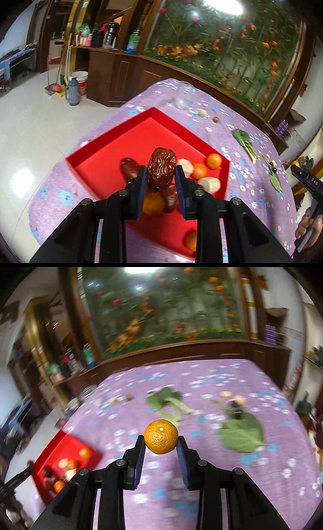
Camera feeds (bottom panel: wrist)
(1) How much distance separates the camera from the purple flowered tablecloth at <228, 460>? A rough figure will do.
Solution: ~20cm
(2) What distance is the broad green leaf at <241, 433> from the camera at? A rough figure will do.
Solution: ~22cm
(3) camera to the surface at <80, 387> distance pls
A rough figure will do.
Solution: ~145cm
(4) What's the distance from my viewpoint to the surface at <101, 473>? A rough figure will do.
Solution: ~7cm
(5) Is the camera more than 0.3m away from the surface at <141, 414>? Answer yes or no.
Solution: yes
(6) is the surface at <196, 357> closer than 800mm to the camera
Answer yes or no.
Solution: no
